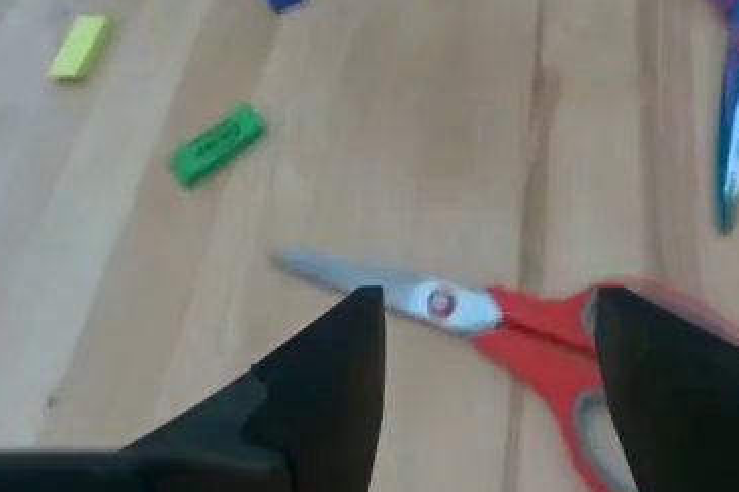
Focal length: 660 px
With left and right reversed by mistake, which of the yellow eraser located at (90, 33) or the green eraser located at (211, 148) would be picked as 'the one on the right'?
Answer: the yellow eraser
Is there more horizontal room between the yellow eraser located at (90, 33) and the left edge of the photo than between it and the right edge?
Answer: no
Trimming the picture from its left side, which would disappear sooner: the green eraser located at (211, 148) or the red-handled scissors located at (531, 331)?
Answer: the green eraser
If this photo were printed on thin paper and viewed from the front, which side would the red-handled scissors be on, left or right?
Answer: right
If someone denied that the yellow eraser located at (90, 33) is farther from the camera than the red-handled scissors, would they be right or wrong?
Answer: wrong
